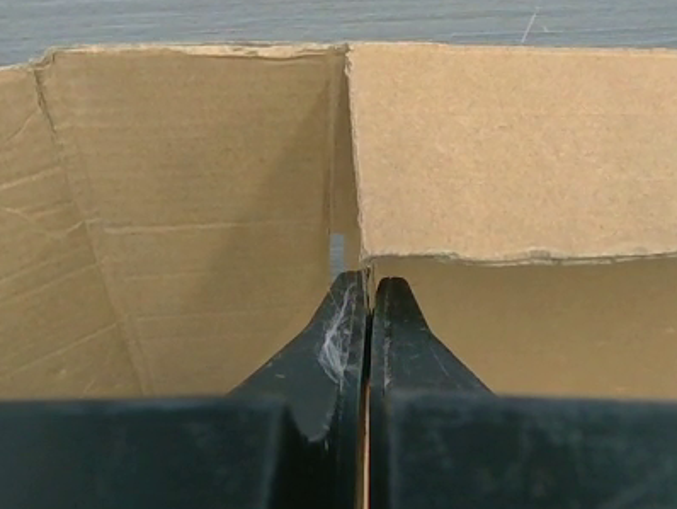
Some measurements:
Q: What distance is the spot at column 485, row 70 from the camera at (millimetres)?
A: 141 mm.
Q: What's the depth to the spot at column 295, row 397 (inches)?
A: 3.3 in.
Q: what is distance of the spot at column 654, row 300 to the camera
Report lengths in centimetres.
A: 20.1 cm.
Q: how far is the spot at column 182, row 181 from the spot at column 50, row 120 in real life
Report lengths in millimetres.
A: 34 mm.
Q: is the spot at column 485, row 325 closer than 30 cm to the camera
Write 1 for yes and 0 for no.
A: 1
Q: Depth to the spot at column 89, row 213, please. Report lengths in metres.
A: 0.175 m.
